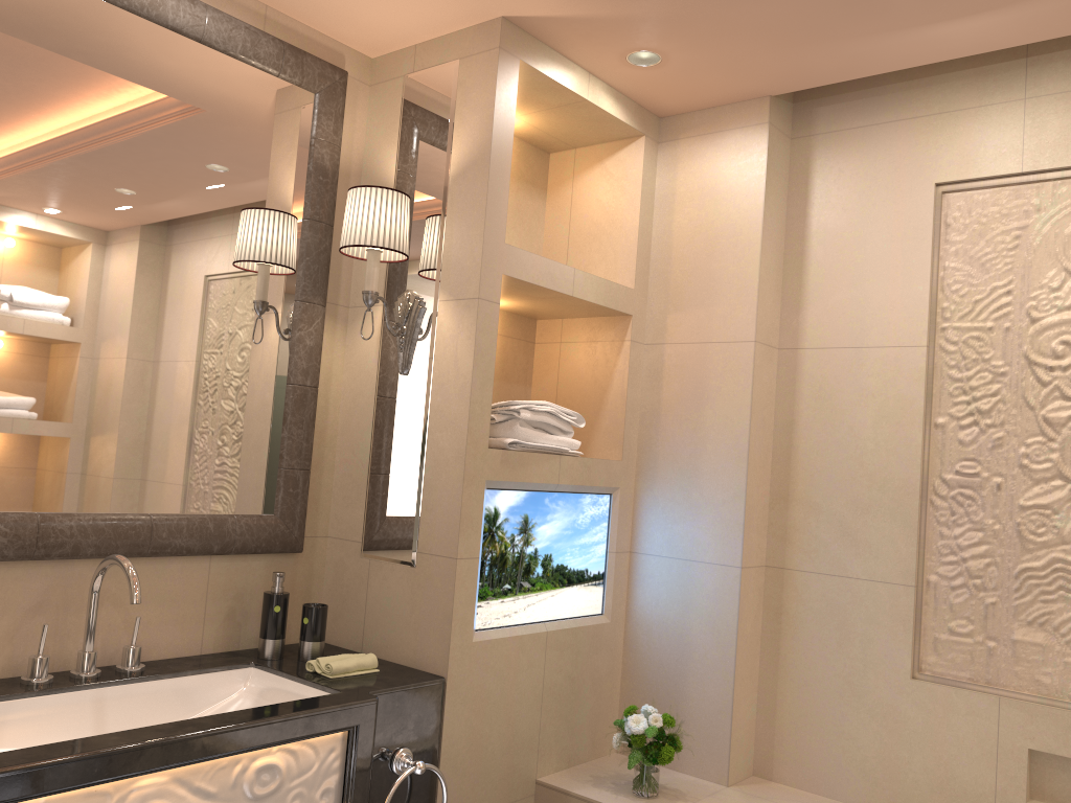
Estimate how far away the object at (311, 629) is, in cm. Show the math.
Opposite edges: (312, 602), (307, 661)
Actual size ≈ 14.5 cm
Size in pixels = √((312 − 307)² + (661 − 602)²) = 59 px
Focal length ≈ 930 px
Distance from the camera = focal length × actual size / size in pixels = 930 × 14.5 / 59 = 228.6 cm
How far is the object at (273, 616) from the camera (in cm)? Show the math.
Opposite edges: (278, 571), (270, 660)
Actual size ≈ 22.1 cm
Size in pixels = √((278 − 270)² + (660 − 571)²) = 89 px
Distance from the camera = focal length × actual size / size in pixels = 930 × 22.1 / 89 = 230.9 cm
